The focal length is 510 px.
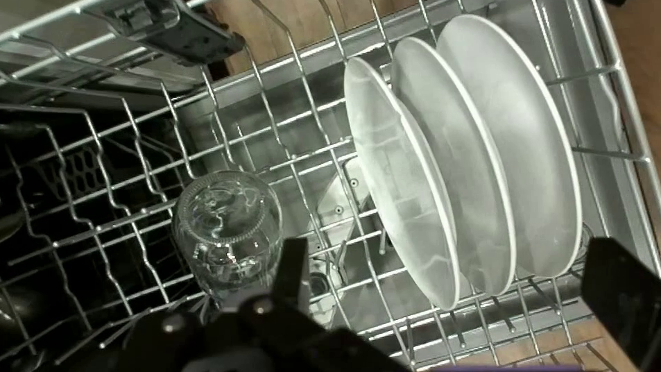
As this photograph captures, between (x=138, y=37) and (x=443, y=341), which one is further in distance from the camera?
(x=443, y=341)

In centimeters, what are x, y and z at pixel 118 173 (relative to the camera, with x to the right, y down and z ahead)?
(-20.6, -1.1, 50.9)

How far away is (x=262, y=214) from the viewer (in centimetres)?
35.6

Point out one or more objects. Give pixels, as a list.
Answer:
- clear glass vessel (222, 211)

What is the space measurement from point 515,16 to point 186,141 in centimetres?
32.4

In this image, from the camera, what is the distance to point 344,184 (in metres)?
0.480

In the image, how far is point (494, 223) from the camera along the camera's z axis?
1.057 feet

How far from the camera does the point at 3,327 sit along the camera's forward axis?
47.3 cm

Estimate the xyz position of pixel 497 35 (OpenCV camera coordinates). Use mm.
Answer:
(101, -91, 305)

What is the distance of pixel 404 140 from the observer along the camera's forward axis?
31.1cm

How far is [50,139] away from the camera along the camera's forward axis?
51.3 cm

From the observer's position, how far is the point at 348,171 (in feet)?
1.653

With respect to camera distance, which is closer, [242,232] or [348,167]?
[242,232]

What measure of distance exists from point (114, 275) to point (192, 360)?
1.529 feet

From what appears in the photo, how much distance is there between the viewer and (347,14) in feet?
3.387

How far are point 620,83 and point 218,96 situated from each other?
0.344 meters

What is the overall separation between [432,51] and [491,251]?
0.447ft
